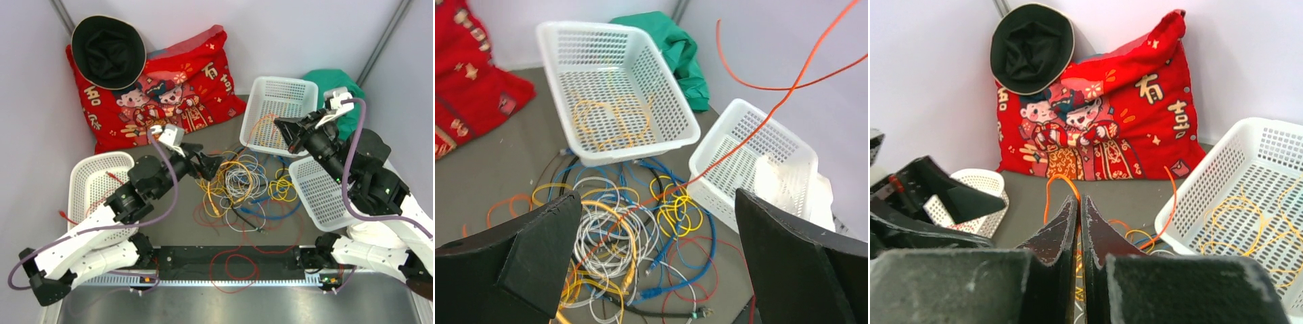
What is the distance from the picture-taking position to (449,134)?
0.424m

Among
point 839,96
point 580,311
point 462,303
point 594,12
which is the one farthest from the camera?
point 594,12

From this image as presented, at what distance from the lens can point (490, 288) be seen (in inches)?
2.76

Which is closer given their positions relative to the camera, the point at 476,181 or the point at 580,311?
the point at 580,311

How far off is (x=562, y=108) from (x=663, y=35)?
39.4 cm

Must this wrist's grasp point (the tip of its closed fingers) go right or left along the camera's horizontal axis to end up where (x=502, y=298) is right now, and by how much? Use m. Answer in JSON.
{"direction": "left", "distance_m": 0.045}

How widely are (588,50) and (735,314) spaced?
64.4 centimetres

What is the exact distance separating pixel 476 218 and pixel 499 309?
40.8cm

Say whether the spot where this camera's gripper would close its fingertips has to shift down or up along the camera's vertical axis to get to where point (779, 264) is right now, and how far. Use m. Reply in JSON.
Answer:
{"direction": "down", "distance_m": 0.018}

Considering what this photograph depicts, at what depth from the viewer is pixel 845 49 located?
0.584 metres

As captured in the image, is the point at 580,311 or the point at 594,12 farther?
the point at 594,12

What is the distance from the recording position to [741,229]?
0.454 ft

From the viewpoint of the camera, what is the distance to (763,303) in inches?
4.30

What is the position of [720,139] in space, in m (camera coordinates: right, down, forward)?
(0.181, -0.064, 0.727)

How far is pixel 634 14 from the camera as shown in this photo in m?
0.773

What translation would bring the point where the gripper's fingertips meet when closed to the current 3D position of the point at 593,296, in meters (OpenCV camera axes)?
(-0.095, 0.185, 0.252)

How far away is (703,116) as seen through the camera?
79.4cm

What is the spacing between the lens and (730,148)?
73.5cm

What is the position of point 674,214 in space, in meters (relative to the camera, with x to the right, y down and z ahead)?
(0.041, 0.106, 0.543)

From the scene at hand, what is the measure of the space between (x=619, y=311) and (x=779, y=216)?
0.379 m

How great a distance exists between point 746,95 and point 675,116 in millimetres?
331

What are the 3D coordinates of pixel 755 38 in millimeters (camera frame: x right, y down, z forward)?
(277, -343, 725)

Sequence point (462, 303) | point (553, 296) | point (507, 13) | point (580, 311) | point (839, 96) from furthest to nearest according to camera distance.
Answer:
point (839, 96)
point (507, 13)
point (580, 311)
point (553, 296)
point (462, 303)

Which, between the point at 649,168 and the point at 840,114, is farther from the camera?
the point at 840,114

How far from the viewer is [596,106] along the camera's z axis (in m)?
0.613

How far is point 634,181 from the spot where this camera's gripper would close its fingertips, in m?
0.411

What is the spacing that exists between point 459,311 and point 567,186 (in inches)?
17.55
